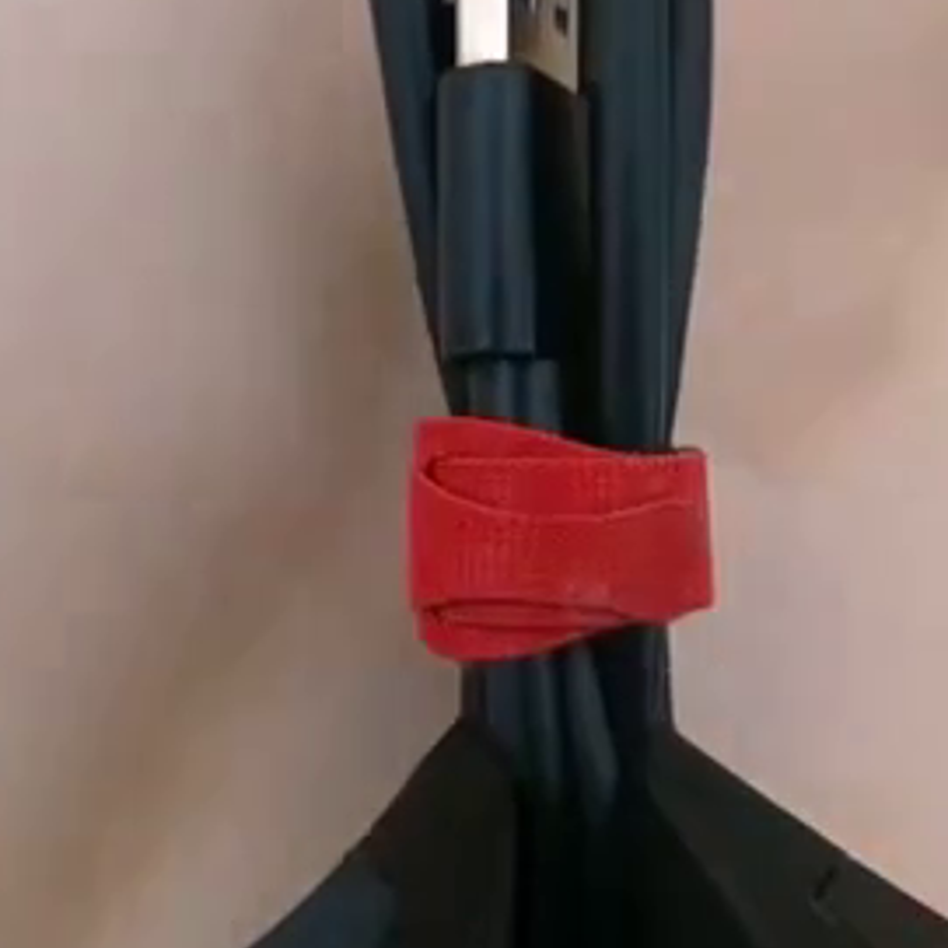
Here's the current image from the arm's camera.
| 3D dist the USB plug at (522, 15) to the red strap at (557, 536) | 0.041 m. |
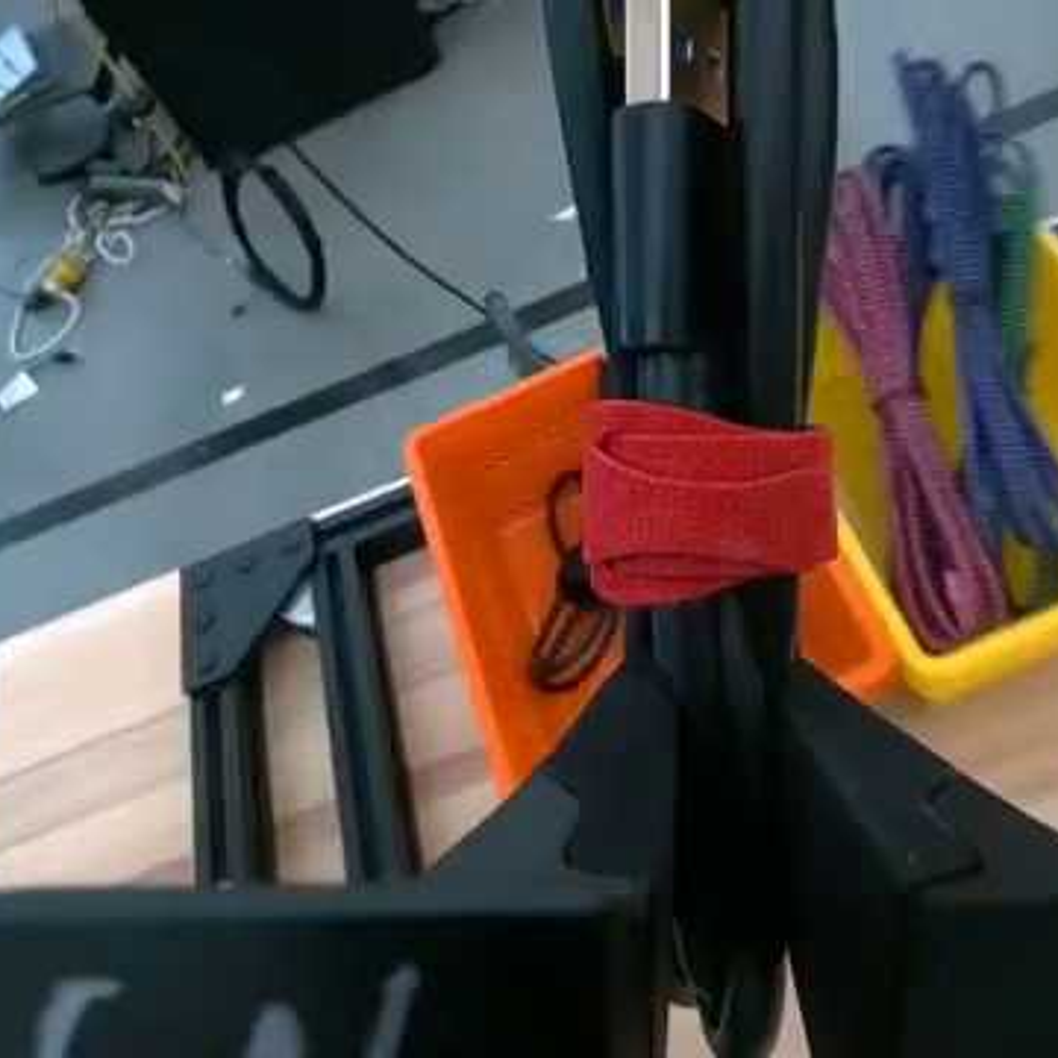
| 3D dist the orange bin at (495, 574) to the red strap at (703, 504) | 0.267 m. |
